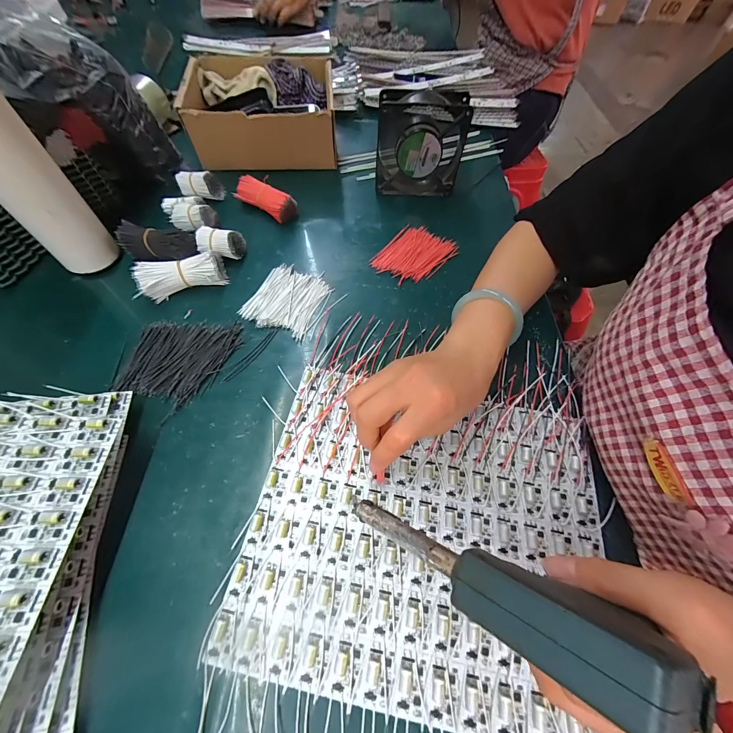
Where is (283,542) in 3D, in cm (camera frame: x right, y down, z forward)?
(-6.7, 14.3, 25.2)

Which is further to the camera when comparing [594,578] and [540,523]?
[540,523]

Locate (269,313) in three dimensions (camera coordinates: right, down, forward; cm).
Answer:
(-11.3, -6.2, 35.9)

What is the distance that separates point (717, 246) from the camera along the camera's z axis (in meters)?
0.174

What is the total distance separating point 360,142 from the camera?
535 mm

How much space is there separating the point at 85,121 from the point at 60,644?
1.685 feet

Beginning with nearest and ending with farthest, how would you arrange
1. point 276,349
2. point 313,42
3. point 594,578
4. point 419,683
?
point 594,578, point 419,683, point 276,349, point 313,42

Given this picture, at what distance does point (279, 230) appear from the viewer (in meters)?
0.434

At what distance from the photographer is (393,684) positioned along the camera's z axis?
0.698 ft

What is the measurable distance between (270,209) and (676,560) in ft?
1.802

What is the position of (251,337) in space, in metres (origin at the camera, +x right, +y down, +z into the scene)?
(-0.129, -0.033, 0.349)

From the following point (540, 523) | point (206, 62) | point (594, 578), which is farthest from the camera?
point (206, 62)

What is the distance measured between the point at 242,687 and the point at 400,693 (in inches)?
4.20

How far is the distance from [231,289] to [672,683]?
0.435 meters

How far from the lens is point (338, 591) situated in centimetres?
23.7

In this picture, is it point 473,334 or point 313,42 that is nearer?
point 473,334

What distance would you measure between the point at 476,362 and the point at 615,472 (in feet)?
0.459

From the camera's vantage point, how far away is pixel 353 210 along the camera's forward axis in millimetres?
460

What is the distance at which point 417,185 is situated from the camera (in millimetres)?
481

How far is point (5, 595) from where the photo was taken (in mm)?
186

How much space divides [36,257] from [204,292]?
20.7 centimetres

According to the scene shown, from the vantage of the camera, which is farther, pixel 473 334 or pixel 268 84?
pixel 268 84

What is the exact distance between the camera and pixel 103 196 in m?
0.415
